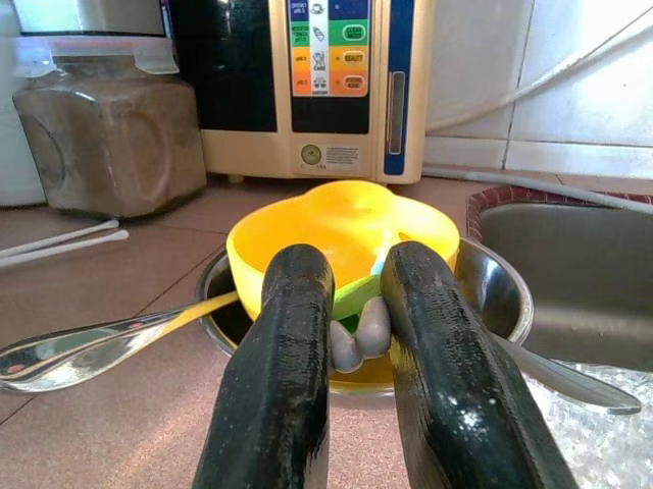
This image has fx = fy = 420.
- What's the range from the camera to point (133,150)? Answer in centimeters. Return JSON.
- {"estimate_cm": 32.0}
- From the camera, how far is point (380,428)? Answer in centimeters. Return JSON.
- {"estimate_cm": 15.9}
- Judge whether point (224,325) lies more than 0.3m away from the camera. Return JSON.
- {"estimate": false}
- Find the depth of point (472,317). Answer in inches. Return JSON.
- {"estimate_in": 2.7}
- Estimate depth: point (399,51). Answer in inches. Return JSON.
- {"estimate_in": 13.1}
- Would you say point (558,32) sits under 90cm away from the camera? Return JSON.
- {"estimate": true}
